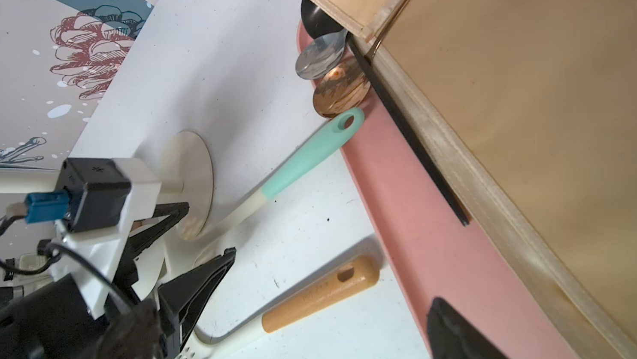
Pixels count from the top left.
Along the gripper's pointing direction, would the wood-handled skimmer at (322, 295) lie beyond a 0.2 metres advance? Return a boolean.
False
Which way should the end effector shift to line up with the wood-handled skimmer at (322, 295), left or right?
right
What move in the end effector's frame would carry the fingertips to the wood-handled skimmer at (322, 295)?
0.024 metres right, 0.106 metres down, 0.090 metres forward
